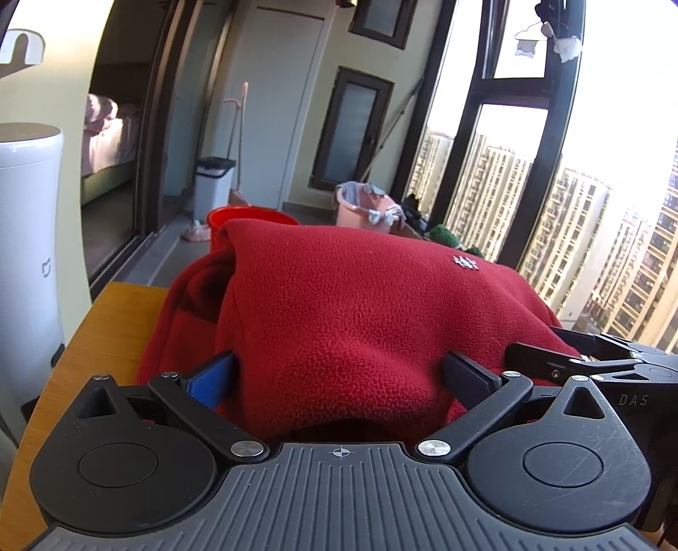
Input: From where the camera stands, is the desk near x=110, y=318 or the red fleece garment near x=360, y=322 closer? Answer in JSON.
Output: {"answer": "red fleece garment"}
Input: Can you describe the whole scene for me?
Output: A dark two-fingered gripper is at a bundle of red fleece fabric on a wooden surface inside a home. Behind it are buckets or bins, a pale door and a dark-framed doorway with a bed beyond. Large windows on the right look out on tall apartment buildings.
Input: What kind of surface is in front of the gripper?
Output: It is a light brown wooden tabletop.
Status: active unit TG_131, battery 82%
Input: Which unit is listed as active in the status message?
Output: TG_131
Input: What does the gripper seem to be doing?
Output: Handling or folding a piece of cloth
